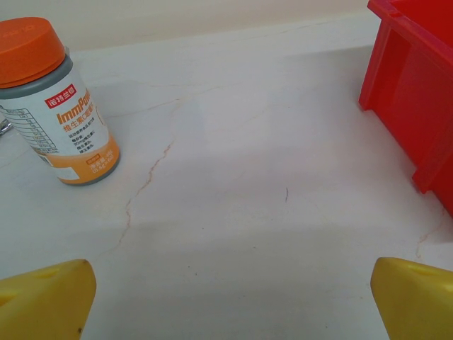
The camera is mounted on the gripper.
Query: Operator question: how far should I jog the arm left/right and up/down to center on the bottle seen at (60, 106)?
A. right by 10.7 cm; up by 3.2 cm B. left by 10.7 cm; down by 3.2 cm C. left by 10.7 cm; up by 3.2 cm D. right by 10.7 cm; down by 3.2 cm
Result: C.
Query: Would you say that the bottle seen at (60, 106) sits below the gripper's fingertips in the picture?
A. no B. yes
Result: A.
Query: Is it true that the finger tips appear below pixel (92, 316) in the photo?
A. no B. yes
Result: A.
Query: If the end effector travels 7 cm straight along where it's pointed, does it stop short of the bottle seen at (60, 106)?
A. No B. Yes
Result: B.
